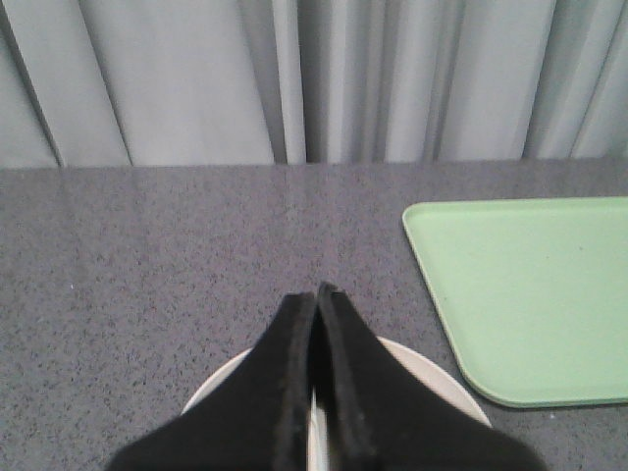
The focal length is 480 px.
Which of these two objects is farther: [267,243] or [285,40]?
[285,40]

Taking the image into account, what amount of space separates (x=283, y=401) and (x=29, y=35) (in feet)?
2.057

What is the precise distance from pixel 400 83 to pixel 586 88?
9.69 inches

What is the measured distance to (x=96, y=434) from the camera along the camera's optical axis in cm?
32.4

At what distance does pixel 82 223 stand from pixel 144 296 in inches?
6.31

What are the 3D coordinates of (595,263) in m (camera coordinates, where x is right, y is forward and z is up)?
(0.271, 0.469, -0.048)

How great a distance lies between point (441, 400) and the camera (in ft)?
0.236

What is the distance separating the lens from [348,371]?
0.266 feet

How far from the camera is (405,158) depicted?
2.249 feet

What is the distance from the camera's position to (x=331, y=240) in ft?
1.680

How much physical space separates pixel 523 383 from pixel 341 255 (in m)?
0.201

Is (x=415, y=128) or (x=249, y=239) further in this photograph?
(x=415, y=128)

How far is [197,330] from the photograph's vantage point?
40.3 cm

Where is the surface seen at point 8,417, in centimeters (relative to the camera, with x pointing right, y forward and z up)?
(-21.2, 33.4, -14.1)

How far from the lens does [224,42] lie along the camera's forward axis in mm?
582

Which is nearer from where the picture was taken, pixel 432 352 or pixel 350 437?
pixel 350 437

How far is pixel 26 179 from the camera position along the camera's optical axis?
2.061 feet
